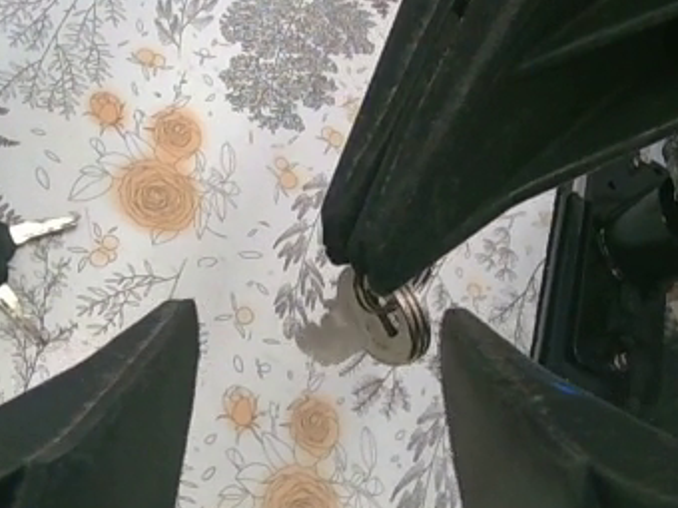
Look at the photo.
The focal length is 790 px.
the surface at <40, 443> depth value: 81 millimetres.
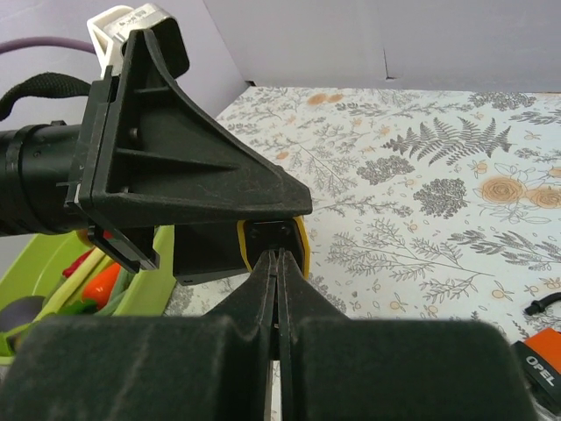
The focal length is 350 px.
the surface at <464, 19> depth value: 459 millimetres.
